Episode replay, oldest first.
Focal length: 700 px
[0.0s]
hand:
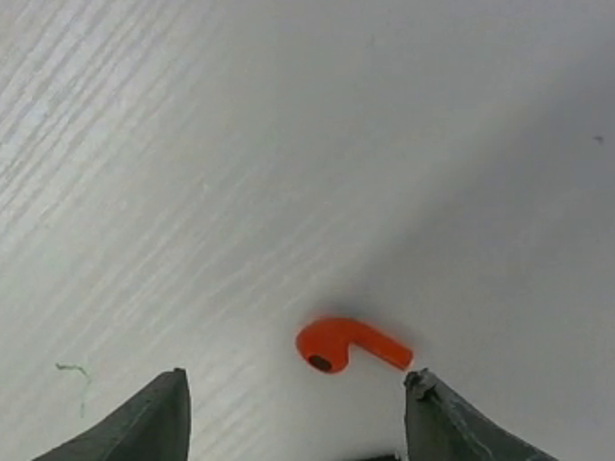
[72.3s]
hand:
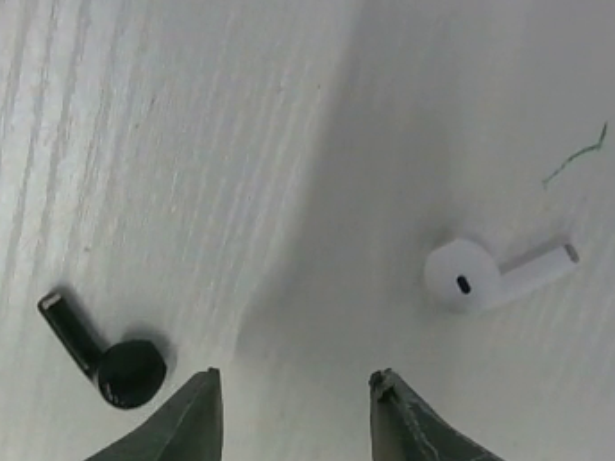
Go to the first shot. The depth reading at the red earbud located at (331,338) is 18.8 centimeters.
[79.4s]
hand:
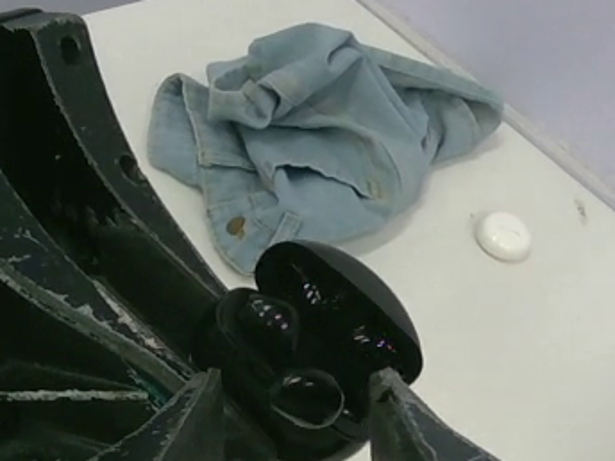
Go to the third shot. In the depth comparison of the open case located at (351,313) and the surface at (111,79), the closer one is the open case located at (351,313).
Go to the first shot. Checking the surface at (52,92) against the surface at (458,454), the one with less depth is the surface at (458,454).
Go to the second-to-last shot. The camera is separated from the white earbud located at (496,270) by 14.7 centimeters.
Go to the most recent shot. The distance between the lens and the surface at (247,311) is 16.0 centimeters.
